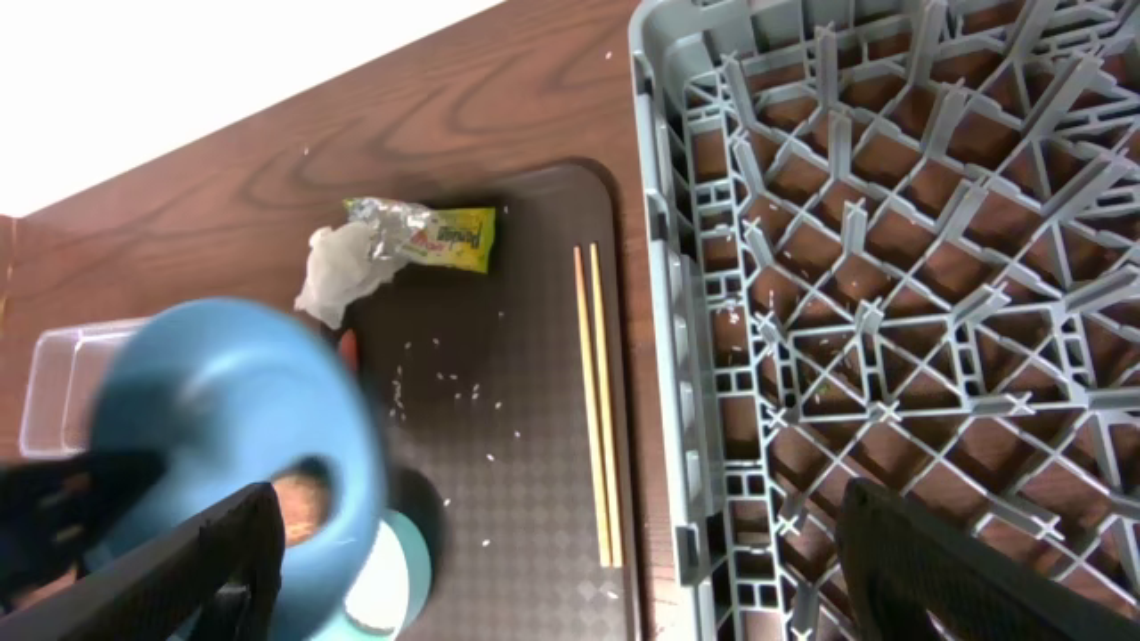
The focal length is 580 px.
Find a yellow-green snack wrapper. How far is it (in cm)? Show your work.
Pixel: (453, 241)
Edge pixels: (444, 265), (452, 211)
Size in pixels = √((452 - 444)² + (265 - 211)²) = 55 px
Real size ≈ 5.0 cm
Distance = focal length × real size / size in pixels = 580 × 5.0 / 55 = 52.7 cm
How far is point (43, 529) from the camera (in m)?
0.301
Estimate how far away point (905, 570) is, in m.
0.079
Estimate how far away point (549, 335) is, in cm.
46.3
